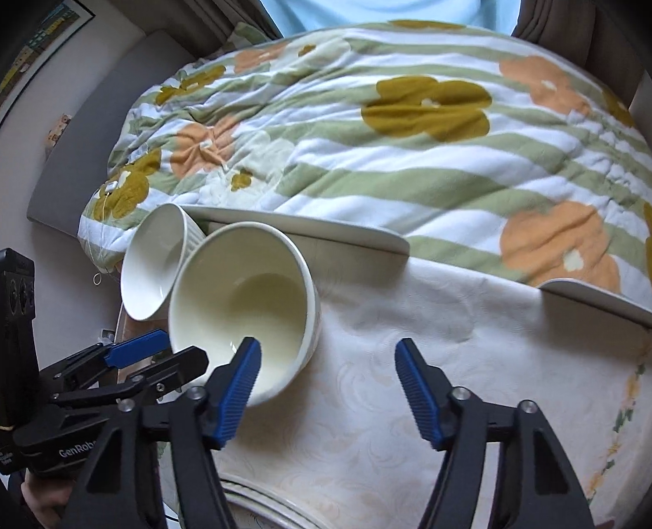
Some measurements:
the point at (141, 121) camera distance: 61.4 cm
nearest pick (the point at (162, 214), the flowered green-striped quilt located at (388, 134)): the point at (162, 214)
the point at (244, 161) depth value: 53.8 cm
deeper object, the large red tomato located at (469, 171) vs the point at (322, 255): not in frame
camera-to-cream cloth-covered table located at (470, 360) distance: 14.1 cm
